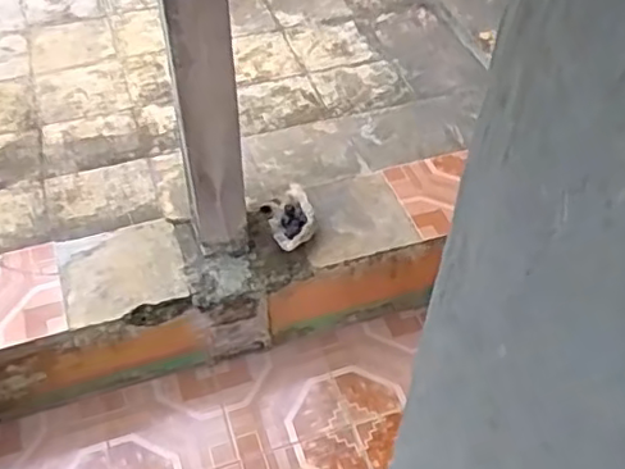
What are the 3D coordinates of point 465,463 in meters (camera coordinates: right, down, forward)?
(0.077, 0.115, 0.361)

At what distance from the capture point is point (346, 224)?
2.00 meters

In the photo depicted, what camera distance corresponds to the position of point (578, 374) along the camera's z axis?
0.24m

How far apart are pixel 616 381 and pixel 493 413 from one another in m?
0.10

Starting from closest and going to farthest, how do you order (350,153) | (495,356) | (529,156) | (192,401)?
(529,156)
(495,356)
(192,401)
(350,153)

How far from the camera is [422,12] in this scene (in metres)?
2.83

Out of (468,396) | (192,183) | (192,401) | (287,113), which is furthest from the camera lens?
(287,113)

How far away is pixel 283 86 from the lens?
8.365 feet

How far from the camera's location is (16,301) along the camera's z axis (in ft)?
5.80

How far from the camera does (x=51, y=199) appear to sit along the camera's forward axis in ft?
6.90

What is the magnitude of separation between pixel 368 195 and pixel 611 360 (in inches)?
72.07

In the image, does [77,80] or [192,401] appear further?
[77,80]

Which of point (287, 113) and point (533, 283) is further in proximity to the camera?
point (287, 113)

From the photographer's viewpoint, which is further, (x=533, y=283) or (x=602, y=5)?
(x=533, y=283)

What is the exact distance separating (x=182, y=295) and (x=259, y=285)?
0.20 meters

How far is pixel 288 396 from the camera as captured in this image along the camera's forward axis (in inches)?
76.52

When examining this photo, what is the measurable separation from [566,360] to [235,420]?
68.32 inches

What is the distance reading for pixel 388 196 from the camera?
6.683 feet

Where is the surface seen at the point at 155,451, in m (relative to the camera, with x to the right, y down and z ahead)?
(-0.400, 0.553, 1.822)

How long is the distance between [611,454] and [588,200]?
0.08 meters

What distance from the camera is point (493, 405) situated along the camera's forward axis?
0.32m

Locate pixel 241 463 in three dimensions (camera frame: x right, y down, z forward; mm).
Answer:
(-180, 577, 1806)

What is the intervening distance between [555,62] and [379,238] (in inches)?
69.16
